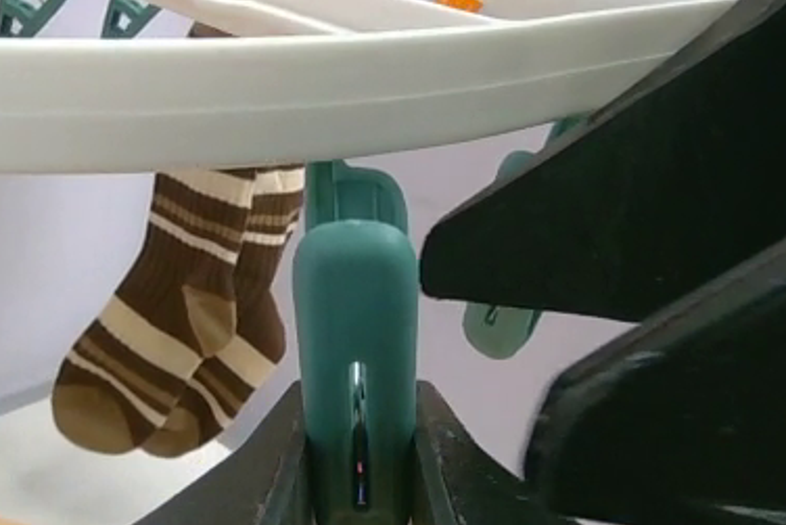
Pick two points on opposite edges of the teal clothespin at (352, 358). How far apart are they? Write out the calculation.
Physical size ≈ 1.8 cm
Edges: (299, 358), (414, 358)
Apparent size = 414 − 299 = 115 px
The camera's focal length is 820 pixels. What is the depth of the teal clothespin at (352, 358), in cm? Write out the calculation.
Depth = focal length × physical size / apparent size = 820 × 1.8 / 115 = 12.8 cm
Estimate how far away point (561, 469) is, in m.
0.08
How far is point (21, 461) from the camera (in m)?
0.67
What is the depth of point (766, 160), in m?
0.11
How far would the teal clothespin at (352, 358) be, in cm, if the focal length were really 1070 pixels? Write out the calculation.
Depth = focal length × physical size / apparent size = 1070 × 1.8 / 115 = 16.7 cm
